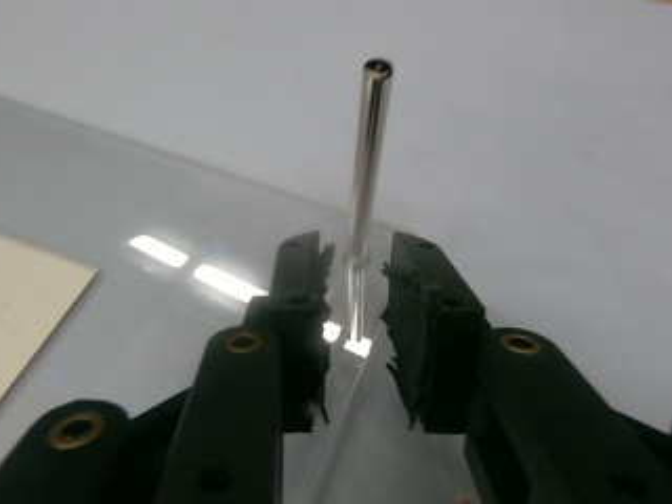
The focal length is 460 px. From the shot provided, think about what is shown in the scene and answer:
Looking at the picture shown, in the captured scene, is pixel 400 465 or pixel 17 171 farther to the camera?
pixel 17 171

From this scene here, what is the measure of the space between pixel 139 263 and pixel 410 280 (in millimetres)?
98

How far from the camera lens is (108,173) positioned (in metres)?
0.17

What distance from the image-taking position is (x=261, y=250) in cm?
15.1

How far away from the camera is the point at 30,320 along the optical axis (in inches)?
5.31

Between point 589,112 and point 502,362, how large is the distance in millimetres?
163

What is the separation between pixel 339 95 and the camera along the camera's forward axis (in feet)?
0.65

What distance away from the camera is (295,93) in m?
0.20

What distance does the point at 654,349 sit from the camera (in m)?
0.14

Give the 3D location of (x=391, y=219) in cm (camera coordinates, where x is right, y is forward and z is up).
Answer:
(1.9, 15.9, 1.1)

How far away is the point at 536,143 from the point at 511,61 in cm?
5.4

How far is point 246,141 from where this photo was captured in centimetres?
18.1

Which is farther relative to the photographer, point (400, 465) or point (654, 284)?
point (654, 284)

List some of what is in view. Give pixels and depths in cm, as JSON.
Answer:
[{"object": "sheet", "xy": [24, 179], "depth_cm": 16.8}]

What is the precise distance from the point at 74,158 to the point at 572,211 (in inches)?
7.38

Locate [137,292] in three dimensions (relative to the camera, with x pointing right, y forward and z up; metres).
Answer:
(-0.063, 0.141, -0.013)

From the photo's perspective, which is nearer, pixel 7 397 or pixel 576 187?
pixel 7 397

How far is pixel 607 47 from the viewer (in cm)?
21.8
